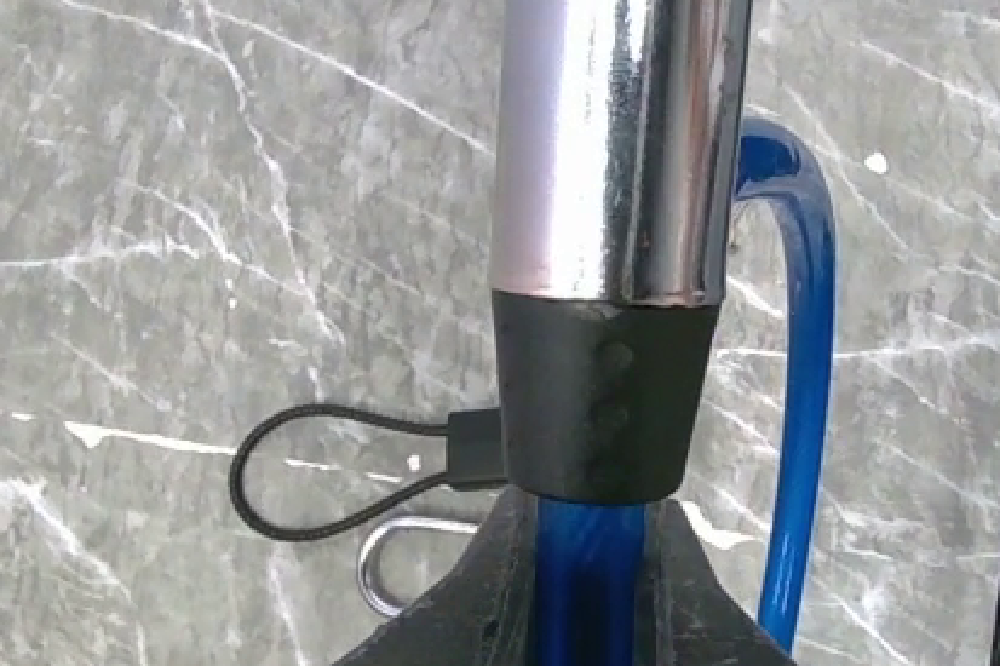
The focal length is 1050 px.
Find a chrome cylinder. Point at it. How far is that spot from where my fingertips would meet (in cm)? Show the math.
Where the fingertips would meet: at (608, 517), depth ≈ 14.9 cm
Chrome cylinder: at (628, 1), depth ≈ 9.5 cm
Ahead = object depth − fingertip depth = 9.5 − 14.9 = -5.4 cm
Right of the fingertips ≈ 0.4 cm
Down from the fingertips ≈ -5.3 cm
Total distance = √(ahead² + right² + down²) = √((-5.4)² + 0.4² + (-5.3)²) = 7.6 cm
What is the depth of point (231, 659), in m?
0.462
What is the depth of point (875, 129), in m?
0.467
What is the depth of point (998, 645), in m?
0.422
